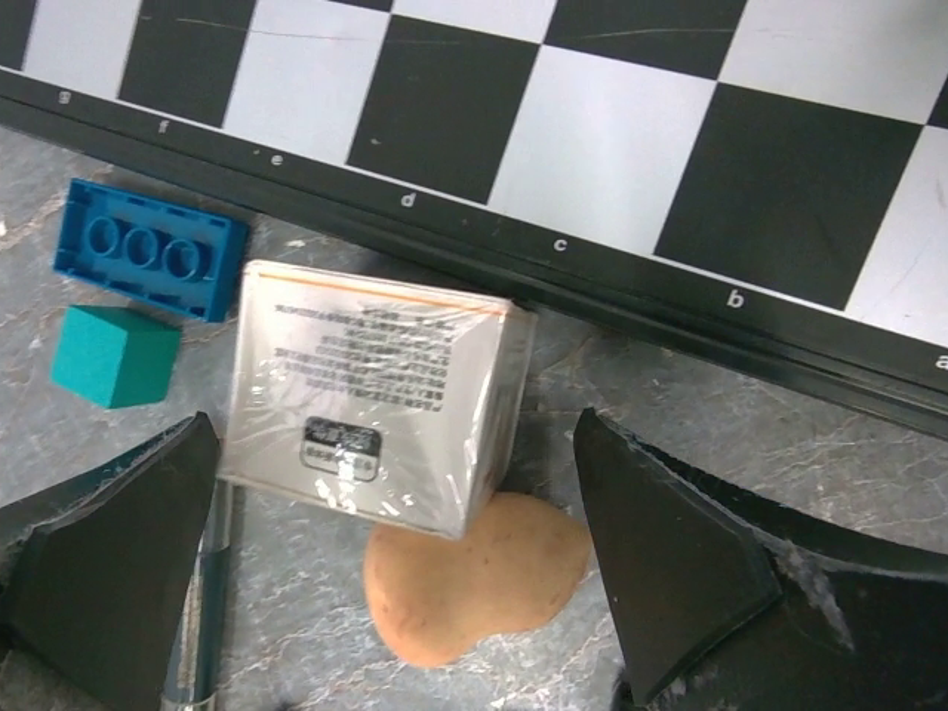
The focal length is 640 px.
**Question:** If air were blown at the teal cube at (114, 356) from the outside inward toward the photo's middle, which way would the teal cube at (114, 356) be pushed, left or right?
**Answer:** Right

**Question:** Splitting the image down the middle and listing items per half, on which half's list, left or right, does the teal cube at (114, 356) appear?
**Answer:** Left

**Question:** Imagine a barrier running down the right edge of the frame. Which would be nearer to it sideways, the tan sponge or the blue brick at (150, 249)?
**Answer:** The tan sponge

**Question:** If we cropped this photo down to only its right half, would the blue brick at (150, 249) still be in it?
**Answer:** No

